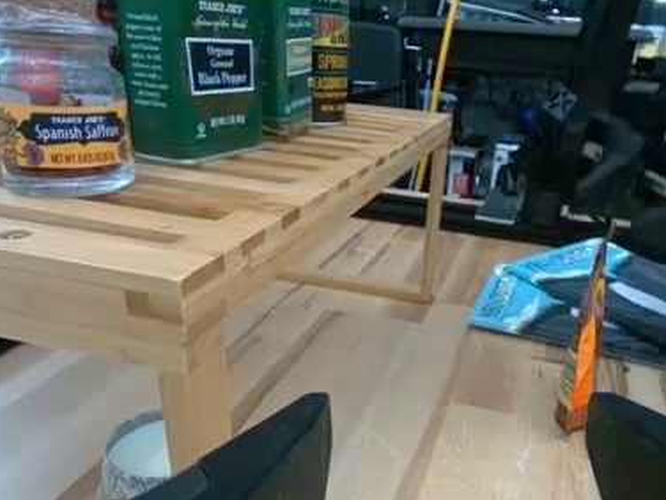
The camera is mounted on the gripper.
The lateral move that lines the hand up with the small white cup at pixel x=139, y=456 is 6 in to the left.
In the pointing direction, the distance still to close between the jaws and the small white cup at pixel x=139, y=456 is 6 in.
